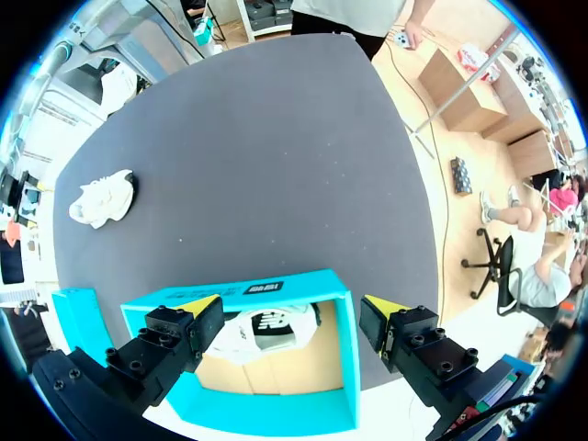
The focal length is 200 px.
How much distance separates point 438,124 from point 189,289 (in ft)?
5.959

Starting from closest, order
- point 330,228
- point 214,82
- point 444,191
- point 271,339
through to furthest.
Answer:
point 271,339, point 330,228, point 214,82, point 444,191

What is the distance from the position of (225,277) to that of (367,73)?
57.7cm

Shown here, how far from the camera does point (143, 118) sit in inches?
15.24

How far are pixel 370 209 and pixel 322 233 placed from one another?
0.101 metres

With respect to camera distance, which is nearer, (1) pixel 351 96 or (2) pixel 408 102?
(1) pixel 351 96

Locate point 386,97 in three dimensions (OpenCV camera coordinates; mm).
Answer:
(221, -300, 348)

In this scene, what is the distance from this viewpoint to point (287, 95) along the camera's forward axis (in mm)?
360

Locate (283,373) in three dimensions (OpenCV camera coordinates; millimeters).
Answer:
(-20, 317, 326)

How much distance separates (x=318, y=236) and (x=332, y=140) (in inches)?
7.45

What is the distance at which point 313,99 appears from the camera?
0.356 metres

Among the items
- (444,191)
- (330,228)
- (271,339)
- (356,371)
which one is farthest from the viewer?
(444,191)

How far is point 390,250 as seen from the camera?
13.13 inches

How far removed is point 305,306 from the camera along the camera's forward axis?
10.27 inches

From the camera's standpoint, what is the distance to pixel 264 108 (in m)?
0.362

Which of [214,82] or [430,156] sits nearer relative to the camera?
[214,82]

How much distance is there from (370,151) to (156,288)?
1.833ft

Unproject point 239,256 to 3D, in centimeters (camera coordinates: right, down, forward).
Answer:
(-9.9, 5.9, 34.9)

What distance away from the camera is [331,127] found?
35.1 cm

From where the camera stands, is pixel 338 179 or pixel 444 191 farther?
pixel 444 191

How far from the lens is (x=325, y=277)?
0.277 m

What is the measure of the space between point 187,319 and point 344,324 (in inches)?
9.19

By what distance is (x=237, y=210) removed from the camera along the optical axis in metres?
0.353
